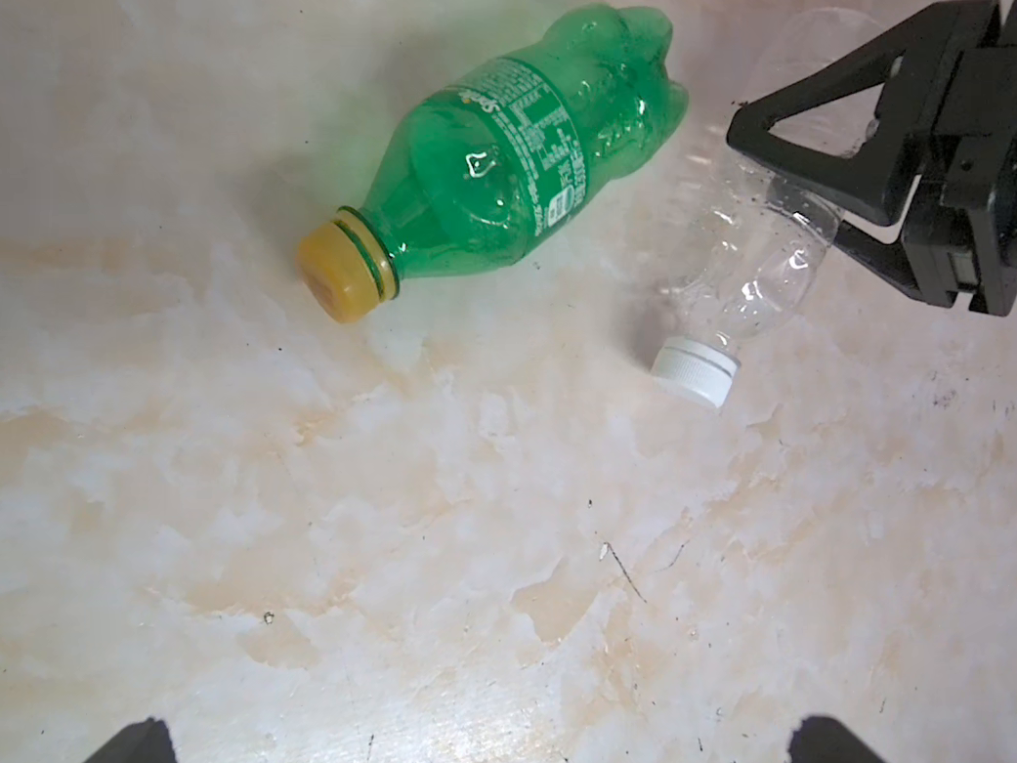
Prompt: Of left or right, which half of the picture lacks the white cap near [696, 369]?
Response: left

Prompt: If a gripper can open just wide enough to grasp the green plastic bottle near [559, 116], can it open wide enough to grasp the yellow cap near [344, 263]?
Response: yes

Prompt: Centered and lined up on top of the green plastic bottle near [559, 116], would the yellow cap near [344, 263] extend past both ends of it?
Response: no

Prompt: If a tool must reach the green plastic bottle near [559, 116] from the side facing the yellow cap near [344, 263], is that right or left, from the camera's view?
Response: left

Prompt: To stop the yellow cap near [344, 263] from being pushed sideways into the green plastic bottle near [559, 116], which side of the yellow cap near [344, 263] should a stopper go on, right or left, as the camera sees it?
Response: right

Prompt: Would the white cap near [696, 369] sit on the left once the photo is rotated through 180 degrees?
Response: yes

